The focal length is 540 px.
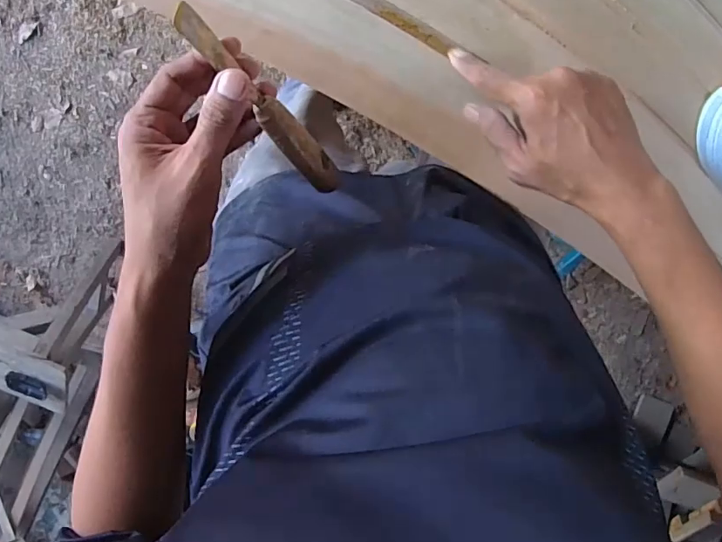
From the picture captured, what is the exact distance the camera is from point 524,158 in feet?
1.17

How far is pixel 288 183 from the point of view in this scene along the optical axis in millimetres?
454

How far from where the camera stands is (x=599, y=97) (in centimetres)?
32.0

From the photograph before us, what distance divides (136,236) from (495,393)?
0.22 m

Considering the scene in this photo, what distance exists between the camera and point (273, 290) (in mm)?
363

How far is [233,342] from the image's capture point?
14.05 inches

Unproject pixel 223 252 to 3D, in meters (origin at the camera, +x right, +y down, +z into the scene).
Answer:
(-0.117, -0.016, 0.447)

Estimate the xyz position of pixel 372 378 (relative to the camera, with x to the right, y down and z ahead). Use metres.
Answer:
(0.006, 0.058, 0.286)

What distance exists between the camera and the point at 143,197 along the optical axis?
28.9 centimetres

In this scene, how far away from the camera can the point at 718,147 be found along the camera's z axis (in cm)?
36.5

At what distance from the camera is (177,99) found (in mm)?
311

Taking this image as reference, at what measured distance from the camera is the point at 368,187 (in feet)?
1.52

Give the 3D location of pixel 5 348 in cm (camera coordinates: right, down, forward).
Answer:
(-79.6, 16.5, 100.2)
